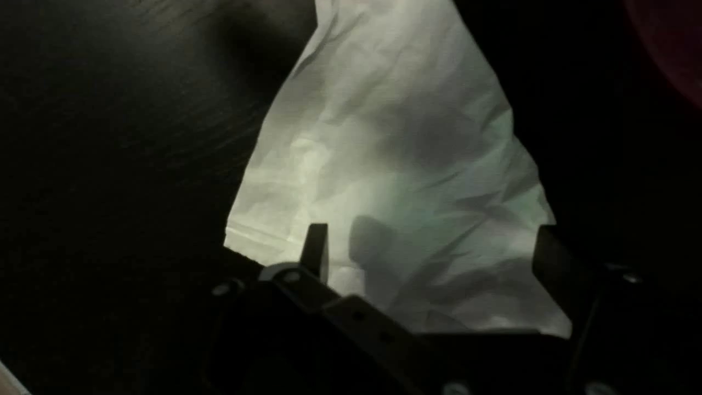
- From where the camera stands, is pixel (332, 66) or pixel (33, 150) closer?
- Pixel (332, 66)
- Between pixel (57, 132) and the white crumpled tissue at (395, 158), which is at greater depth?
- Pixel (57, 132)
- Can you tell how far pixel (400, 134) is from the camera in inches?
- 6.6 inches
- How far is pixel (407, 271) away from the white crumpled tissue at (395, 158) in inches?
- 2.0 inches
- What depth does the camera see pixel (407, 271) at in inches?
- 7.1 inches
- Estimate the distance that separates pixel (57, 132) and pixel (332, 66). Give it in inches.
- 5.6 inches
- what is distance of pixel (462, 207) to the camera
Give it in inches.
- 6.9 inches
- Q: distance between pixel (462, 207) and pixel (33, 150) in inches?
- 8.4 inches
